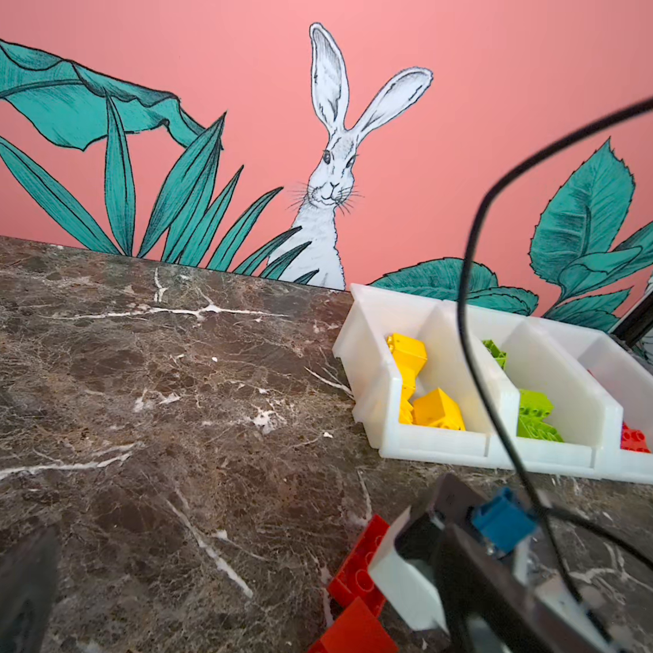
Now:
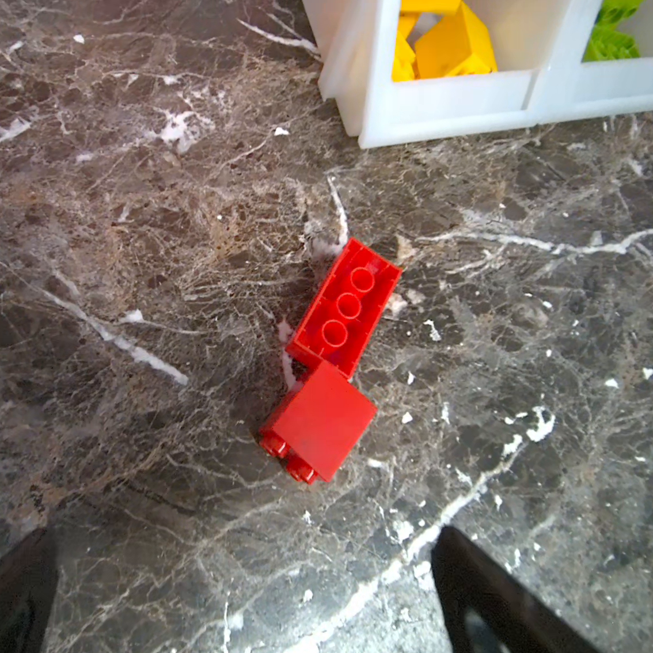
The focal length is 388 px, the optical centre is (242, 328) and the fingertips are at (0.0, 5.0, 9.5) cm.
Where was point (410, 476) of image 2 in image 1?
out of view
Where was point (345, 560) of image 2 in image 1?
out of view
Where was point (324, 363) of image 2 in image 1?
[357, 599]
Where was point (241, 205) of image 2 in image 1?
[300, 475]
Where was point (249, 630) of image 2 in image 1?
out of view
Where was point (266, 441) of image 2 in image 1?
out of view
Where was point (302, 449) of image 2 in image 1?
out of view
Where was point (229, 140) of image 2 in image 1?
[295, 432]
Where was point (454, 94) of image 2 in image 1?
[439, 437]
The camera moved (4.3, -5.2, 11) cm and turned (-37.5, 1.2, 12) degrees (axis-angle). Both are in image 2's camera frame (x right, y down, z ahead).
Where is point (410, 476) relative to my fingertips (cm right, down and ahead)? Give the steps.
Match in image 1: out of view, so can't triangulate
Depth ≈ 19.7 cm
Right of the camera ≈ 8.6 cm
Down from the camera ≈ 7.0 cm
Offset = (right, down, depth) - fingertips = (8.6, 7.0, 19.7) - (0.0, 5.0, 9.5) = (8.6, 2.0, 10.2) cm
Between the fingers? no
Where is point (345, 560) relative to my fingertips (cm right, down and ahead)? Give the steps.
Match in image 1: out of view, so can't triangulate
Depth ≈ 18.2 cm
Right of the camera ≈ 4.9 cm
Down from the camera ≈ 10.2 cm
Offset = (right, down, depth) - fingertips = (4.9, 10.2, 18.2) - (0.0, 5.0, 9.5) = (4.9, 5.2, 8.7) cm
Between the fingers? no
